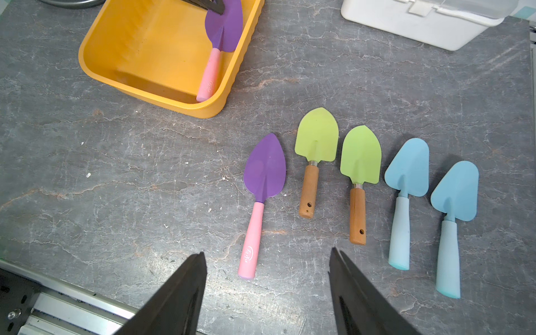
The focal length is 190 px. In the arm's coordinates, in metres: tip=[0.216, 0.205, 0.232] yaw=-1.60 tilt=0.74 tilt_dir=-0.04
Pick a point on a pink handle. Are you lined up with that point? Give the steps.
Pink handle: at (250, 251)
Spot straight below the gripper: (264, 235)
Gap right in the picture ~ -0.020 m
Gap up in the picture ~ -0.020 m
Picture right, in the arm's axes = (cos(yaw), sin(yaw)) = (cos(-1.60), sin(-1.60)) = (-0.029, -1.000)
Picture up, in the arm's axes = (-sin(yaw), cos(yaw)) = (1.000, -0.029)
Move = gap right * picture right + gap up * picture up = -0.020 * (-0.029, -1.000) + (-0.020) * (1.000, -0.029) = (-0.019, 0.021) m
Goal = tip + move = (0.216, 0.205) + (-0.019, 0.021) = (0.197, 0.226) m
Length of the move = sqrt((-0.019)**2 + 0.021**2) = 0.028 m
Lined up (within 0.02 m)? 0.028 >= 0.02, so no
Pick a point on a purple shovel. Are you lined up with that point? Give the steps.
Purple shovel: at (265, 171)
Spot straight below the gripper: (264, 235)
Gap right in the picture ~ 0.001 m
Gap up in the picture ~ 0.098 m
Picture right, in the arm's axes = (cos(yaw), sin(yaw)) = (cos(-1.60), sin(-1.60)) = (-0.029, -1.000)
Picture up, in the arm's axes = (-sin(yaw), cos(yaw)) = (1.000, -0.029)
Move = gap right * picture right + gap up * picture up = 0.001 * (-0.029, -1.000) + 0.098 * (1.000, -0.029) = (0.098, -0.004) m
Goal = tip + move = (0.216, 0.205) + (0.098, -0.004) = (0.314, 0.201) m
Length of the move = sqrt(0.098**2 + (-0.004)**2) = 0.098 m
Lined up (within 0.02 m)? 0.098 >= 0.02, so no
